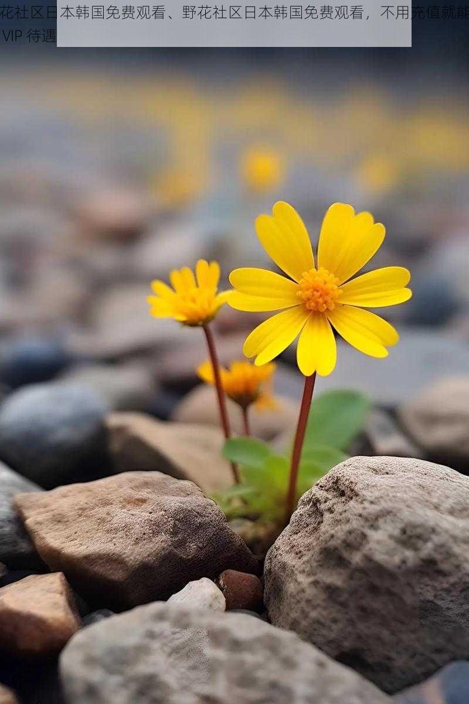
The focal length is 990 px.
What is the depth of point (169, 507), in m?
0.20
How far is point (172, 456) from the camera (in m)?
0.26
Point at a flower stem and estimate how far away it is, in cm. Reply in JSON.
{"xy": [220, 392], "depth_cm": 23.1}
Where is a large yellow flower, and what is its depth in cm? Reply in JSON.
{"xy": [318, 288], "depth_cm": 19.8}
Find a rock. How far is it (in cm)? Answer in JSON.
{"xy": [132, 537], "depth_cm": 19.2}
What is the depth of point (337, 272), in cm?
20.3
